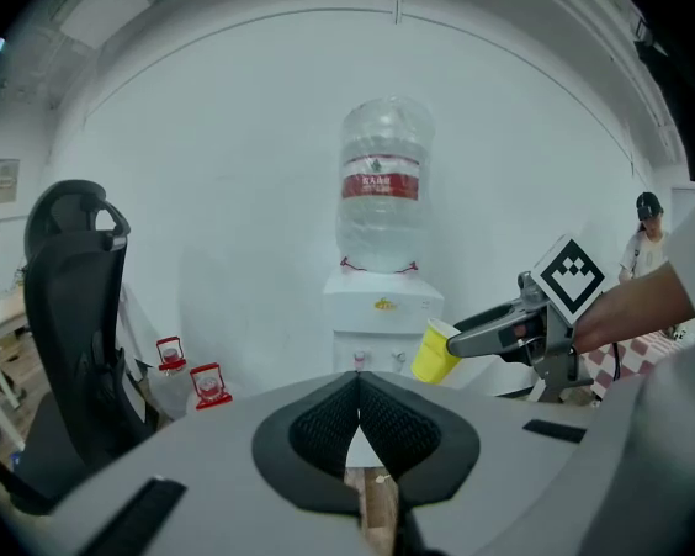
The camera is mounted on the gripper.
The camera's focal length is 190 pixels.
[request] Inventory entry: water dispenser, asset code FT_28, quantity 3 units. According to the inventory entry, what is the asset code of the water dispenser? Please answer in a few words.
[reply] FT_28
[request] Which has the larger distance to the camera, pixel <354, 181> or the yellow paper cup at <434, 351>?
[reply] pixel <354, 181>
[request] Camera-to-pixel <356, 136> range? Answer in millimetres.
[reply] 392
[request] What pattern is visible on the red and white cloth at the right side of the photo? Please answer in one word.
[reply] Checkered
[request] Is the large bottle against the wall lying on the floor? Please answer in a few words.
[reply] No, it is upright.
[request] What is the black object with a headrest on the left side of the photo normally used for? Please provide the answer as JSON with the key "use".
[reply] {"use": "sitting"}
